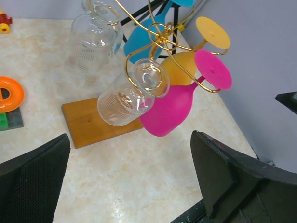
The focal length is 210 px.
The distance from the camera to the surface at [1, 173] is 7.5 centimeters.
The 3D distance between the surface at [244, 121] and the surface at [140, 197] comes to 62.0 centimeters.
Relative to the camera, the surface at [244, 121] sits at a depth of 94.2 centimeters.
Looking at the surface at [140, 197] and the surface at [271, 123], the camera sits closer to the surface at [140, 197].
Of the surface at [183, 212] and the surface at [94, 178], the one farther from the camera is the surface at [183, 212].
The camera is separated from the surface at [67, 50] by 62.9 centimeters.
